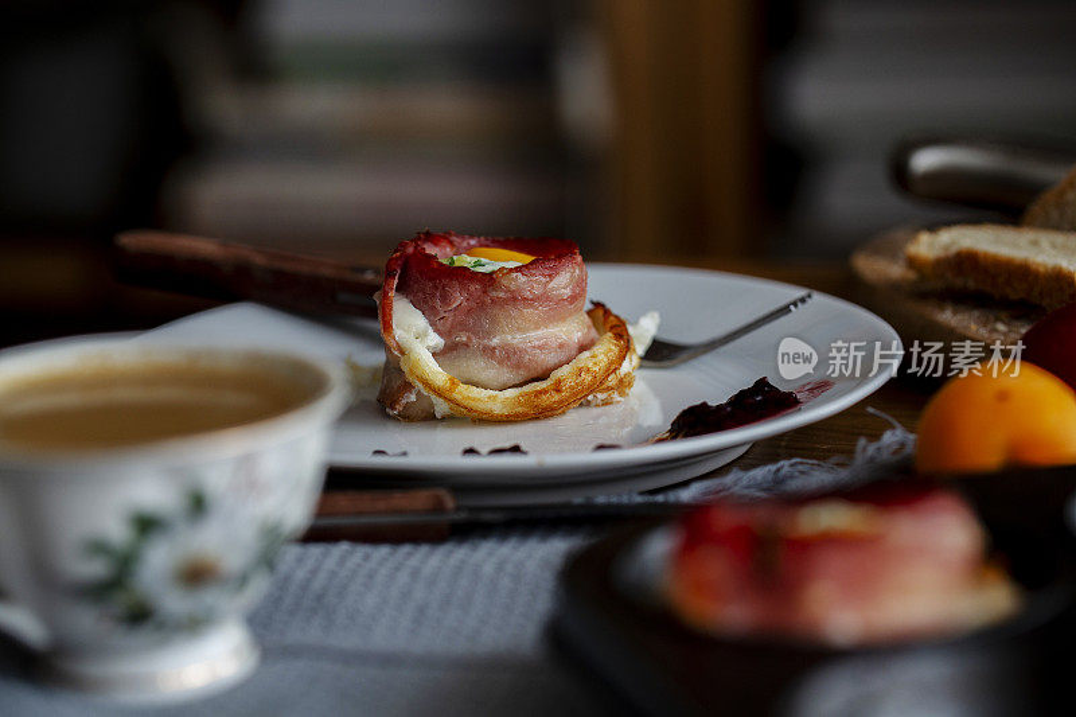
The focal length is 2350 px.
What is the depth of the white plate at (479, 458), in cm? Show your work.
Opposite edges: (148, 335), (899, 364)
True span ≈ 25.9 cm
Span in the image = √((899 − 148)² + (364 − 335)²) = 752 px
Distance = focal length × true span ÷ span in the image = 2350 × 25.9 ÷ 752 = 80.9 cm
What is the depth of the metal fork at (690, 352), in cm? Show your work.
Opposite edges: (643, 354), (806, 302)
True span ≈ 6.4 cm
Span in the image = √((806 − 643)² + (354 − 302)²) = 171 px
Distance = focal length × true span ÷ span in the image = 2350 × 6.4 ÷ 171 = 88.0 cm
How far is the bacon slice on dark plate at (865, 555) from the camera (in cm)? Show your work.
Opposite edges: (668, 597), (1001, 566)
True span ≈ 7.6 cm
Span in the image = √((1001 − 668)² + (597 − 566)²) = 334 px
Distance = focal length × true span ÷ span in the image = 2350 × 7.6 ÷ 334 = 53.5 cm
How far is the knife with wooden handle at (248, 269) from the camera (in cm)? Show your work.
Opposite edges: (114, 252), (374, 295)
True span ≈ 10.5 cm
Span in the image = √((374 − 114)² + (295 − 252)²) = 264 px
Distance = focal length × true span ÷ span in the image = 2350 × 10.5 ÷ 264 = 93.5 cm
